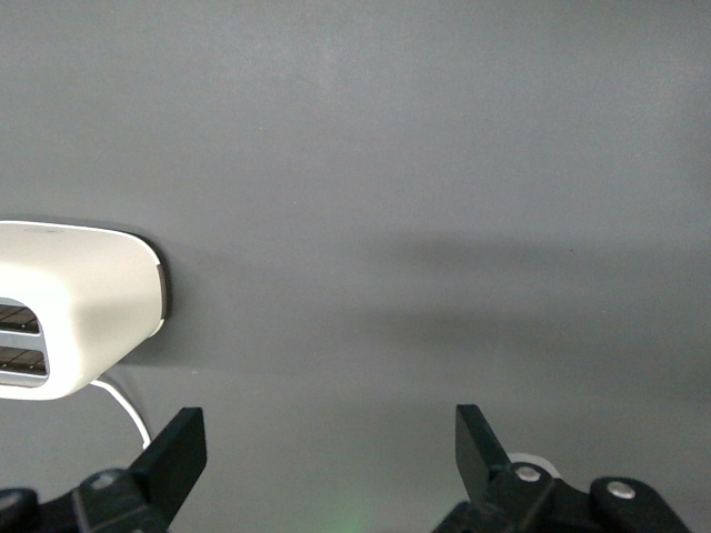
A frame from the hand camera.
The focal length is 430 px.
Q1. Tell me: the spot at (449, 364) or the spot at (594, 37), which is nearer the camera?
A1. The spot at (594, 37)

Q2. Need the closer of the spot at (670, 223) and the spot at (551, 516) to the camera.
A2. The spot at (551, 516)

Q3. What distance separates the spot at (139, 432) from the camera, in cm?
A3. 59.1 cm

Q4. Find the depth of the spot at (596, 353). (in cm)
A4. 50.1 cm

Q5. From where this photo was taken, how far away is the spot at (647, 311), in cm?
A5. 48.1 cm

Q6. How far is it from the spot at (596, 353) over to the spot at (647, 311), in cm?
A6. 7.2 cm

